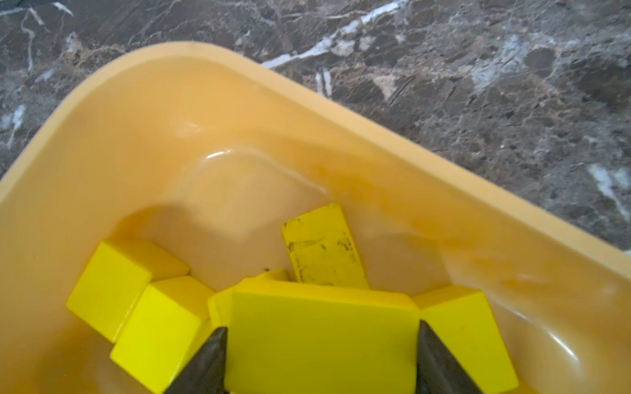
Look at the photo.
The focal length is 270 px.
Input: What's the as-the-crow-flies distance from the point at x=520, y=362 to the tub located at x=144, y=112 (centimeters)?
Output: 18.7
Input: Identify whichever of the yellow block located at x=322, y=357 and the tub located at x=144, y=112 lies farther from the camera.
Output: tub
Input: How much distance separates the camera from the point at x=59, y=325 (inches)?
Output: 4.9
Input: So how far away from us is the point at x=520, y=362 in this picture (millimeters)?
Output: 118
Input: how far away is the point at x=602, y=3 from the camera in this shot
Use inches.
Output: 5.8
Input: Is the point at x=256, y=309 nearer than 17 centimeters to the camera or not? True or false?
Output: true
